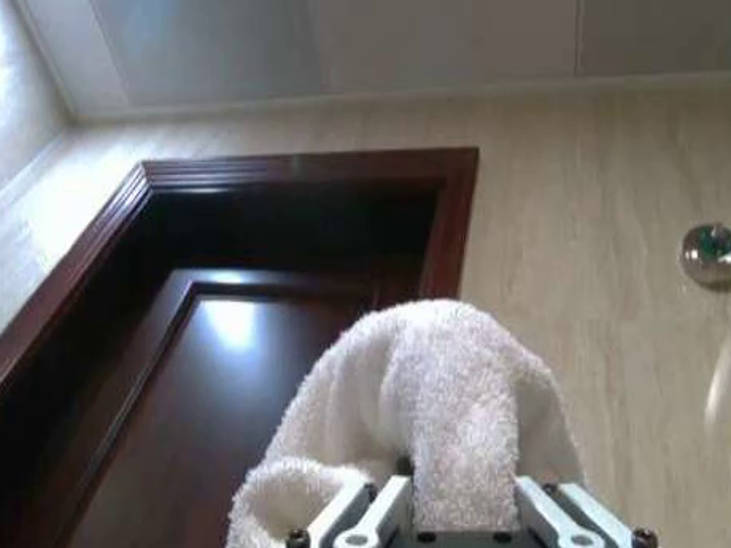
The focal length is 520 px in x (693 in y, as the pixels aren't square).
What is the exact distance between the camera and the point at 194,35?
136.5 cm

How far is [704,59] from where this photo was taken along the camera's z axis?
1.033 meters

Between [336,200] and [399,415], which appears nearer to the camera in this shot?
[399,415]

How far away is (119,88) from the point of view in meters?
1.511

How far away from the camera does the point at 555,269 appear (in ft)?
2.726

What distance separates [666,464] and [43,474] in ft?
3.248

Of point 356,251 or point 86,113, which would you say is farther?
point 86,113

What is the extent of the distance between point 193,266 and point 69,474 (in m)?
0.426

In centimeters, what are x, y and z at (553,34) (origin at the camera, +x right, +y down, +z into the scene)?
(41.1, -39.1, 110.6)

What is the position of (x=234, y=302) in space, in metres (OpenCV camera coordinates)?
(-0.266, 0.045, 1.118)

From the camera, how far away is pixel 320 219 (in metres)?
1.132

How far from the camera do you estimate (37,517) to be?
2.972 feet

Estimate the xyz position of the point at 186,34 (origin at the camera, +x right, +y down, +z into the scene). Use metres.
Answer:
(-0.435, -0.444, 1.369)

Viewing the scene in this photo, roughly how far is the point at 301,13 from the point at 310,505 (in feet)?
3.858

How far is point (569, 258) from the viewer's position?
2.745 ft

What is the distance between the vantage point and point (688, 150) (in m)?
0.933

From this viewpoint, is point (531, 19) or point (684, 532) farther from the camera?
point (531, 19)

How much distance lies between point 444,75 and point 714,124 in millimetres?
580

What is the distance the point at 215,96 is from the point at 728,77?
48.26 inches

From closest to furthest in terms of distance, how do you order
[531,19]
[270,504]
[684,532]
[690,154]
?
[270,504], [684,532], [690,154], [531,19]

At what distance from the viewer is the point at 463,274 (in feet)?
2.863

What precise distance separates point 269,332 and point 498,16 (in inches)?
27.52

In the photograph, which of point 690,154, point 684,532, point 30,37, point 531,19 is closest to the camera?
point 684,532
